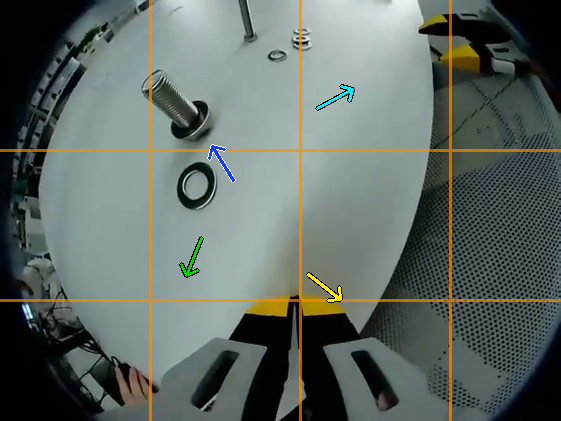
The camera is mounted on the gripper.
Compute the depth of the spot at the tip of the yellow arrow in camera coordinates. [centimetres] I'd say 12.1 centimeters.
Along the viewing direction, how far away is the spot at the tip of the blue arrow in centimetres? It's about 13.0 centimeters away.
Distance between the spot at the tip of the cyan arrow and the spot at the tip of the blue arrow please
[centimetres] That's roughly 12.9 centimeters.
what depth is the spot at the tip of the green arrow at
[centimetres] Somewhere near 12.5 centimeters.
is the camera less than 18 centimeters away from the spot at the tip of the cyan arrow yes
